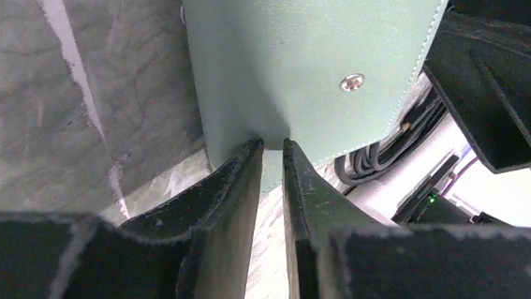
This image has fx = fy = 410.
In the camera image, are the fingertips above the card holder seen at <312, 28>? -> No.
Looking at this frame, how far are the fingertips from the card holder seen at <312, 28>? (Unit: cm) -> 5.8 cm from the fingertips.
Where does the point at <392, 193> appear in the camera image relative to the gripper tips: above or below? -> The point at <392, 193> appears below the gripper tips in the camera image.
